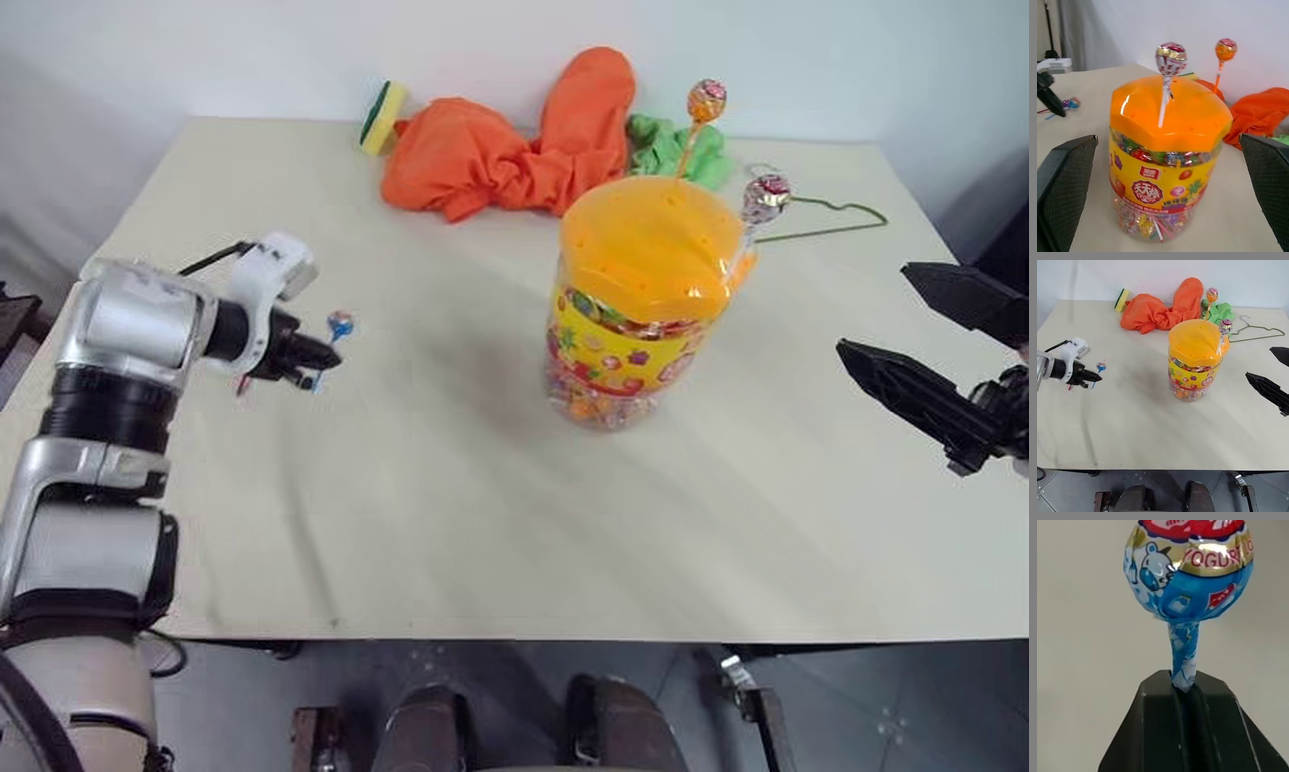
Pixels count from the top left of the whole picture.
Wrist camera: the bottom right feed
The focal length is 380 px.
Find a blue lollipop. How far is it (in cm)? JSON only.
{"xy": [1189, 551], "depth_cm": 7.2}
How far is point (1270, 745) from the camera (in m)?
0.069
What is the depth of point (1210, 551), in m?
0.073
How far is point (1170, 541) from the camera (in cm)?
7.3
